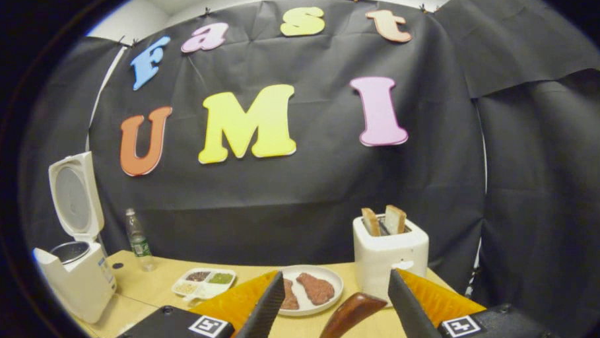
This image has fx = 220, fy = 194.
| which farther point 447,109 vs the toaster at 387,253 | point 447,109 |
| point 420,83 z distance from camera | 67.3 centimeters |
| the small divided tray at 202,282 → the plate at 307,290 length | 28.4 centimeters |
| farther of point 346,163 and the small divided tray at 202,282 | point 346,163 |
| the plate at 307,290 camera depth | 40.7 centimeters |
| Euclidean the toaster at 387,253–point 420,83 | 73.6 centimeters |
